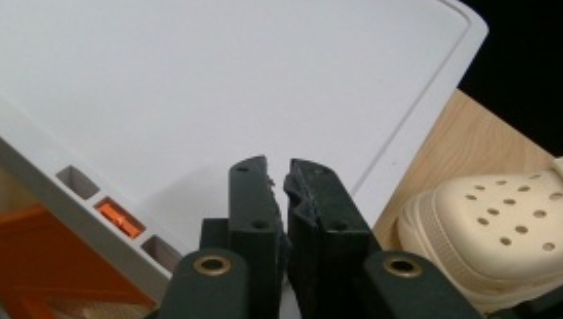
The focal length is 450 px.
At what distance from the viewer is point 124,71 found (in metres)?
0.130

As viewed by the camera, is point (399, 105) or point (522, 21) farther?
point (522, 21)

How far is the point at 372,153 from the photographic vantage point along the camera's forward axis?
150 millimetres

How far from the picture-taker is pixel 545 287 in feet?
1.068

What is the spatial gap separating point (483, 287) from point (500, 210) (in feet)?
0.186

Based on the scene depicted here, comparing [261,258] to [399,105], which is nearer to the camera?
[261,258]

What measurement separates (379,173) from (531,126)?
0.900 meters

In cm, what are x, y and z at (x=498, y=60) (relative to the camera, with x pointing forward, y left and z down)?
(90.2, -40.5, -18.4)

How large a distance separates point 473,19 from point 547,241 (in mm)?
169

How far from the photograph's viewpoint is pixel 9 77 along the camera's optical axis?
114 mm

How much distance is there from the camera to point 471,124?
54.2 centimetres

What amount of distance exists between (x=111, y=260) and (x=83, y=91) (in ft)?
0.169

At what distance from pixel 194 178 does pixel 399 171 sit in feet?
0.234

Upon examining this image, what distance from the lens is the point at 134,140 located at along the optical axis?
0.380ft

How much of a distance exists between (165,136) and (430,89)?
0.375 feet

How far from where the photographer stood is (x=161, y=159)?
0.373 ft

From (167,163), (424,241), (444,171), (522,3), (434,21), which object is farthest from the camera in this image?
(522,3)

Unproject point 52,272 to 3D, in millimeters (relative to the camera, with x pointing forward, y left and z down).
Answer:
(118, 65, 32)

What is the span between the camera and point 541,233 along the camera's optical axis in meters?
0.327

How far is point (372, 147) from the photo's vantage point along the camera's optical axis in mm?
152

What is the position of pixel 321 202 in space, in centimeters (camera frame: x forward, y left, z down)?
(8.6, -0.7, 0.8)

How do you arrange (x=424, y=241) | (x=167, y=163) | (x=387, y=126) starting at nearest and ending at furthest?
(x=167, y=163) → (x=387, y=126) → (x=424, y=241)

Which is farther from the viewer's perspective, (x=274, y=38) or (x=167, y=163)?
(x=274, y=38)
